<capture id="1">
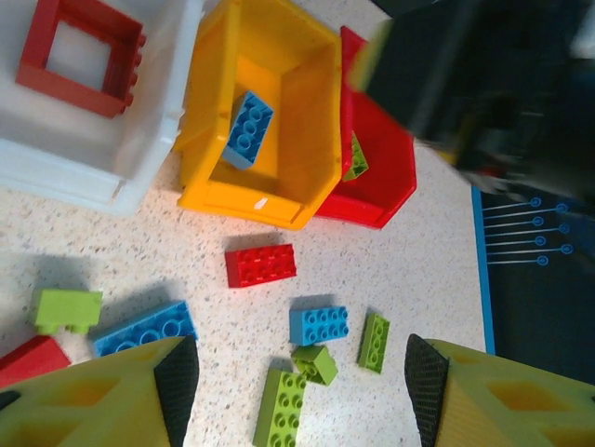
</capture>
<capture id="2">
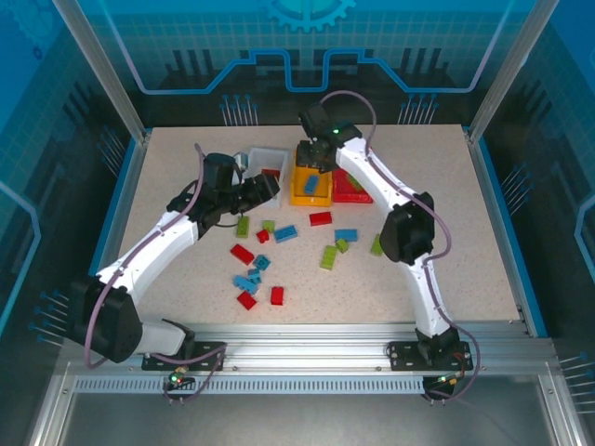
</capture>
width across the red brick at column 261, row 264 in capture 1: 0.032 metres.
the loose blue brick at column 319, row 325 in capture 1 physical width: 0.033 metres.
